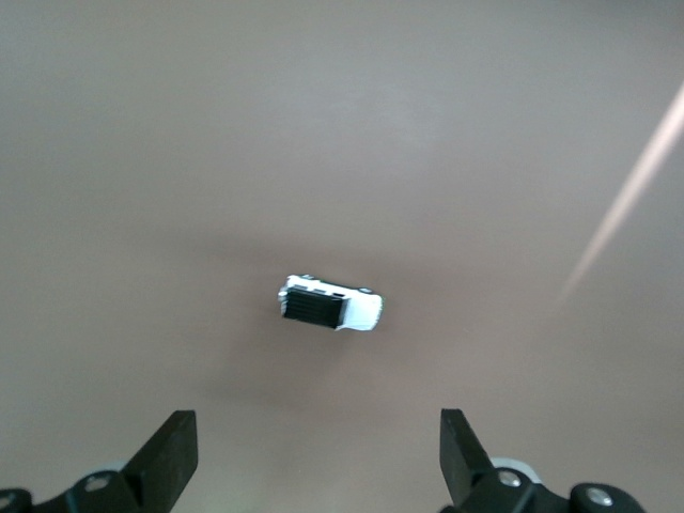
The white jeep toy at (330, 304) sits 52.1 centimeters from the camera.
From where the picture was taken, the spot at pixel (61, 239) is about 55.4 centimeters away.
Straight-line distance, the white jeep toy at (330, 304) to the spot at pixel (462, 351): 20.6 centimeters.
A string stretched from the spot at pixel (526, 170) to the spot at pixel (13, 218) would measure 67.9 centimeters.
